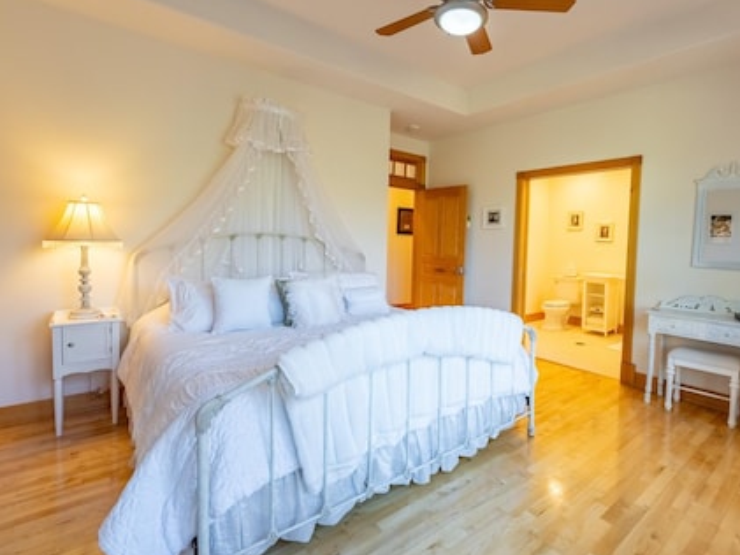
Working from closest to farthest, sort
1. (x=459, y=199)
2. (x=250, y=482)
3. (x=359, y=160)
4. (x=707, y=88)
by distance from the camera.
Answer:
(x=250, y=482) < (x=707, y=88) < (x=359, y=160) < (x=459, y=199)

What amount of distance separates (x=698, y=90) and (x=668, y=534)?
331 cm

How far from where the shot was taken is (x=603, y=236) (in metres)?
6.15

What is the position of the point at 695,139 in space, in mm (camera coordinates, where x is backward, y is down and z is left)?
(-3173, -1164, -2746)

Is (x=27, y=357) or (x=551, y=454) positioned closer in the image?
(x=551, y=454)

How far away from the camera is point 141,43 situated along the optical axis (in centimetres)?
337

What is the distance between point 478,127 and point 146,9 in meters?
3.43

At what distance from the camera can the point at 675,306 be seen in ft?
11.0

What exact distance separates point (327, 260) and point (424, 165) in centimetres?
249

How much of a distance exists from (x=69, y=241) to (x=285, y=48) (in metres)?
1.97

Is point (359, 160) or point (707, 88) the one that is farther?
point (359, 160)

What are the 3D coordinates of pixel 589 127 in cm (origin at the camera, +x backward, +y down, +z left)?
(-390, -150, -220)

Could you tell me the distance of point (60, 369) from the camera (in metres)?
3.04

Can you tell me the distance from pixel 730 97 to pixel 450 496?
359cm

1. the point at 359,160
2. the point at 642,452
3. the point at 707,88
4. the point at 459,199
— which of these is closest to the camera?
the point at 642,452

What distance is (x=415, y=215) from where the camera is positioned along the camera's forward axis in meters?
5.98

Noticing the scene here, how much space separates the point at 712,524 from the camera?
1.86m

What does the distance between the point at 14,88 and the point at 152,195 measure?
0.95 m

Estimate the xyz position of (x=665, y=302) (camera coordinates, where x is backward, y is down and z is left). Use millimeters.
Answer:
(-3453, 228, -2646)

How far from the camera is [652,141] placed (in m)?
3.44

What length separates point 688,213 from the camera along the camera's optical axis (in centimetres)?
328

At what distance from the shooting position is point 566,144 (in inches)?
162
